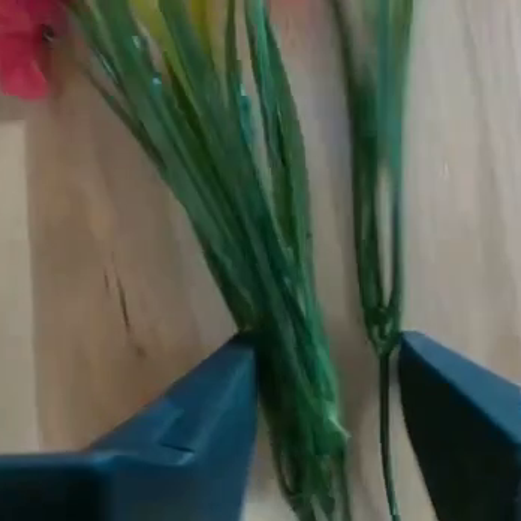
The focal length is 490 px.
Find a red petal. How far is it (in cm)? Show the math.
Pixel: (14, 51)
Endpoints: (12, 33), (15, 96)
Size in pixels = √((15 - 12)² + (96 - 33)²) = 63 px
Physical size ≈ 1.4 cm
Distance = focal length × physical size / size in pixels = 490 × 1.4 / 63 = 10.9 cm
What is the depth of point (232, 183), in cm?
10.3
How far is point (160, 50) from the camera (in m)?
0.106
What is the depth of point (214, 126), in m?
0.104
